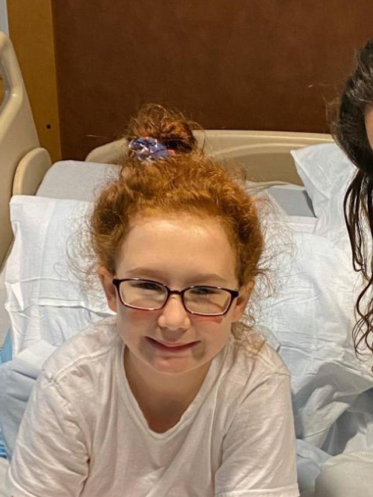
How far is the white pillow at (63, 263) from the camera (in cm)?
188.8
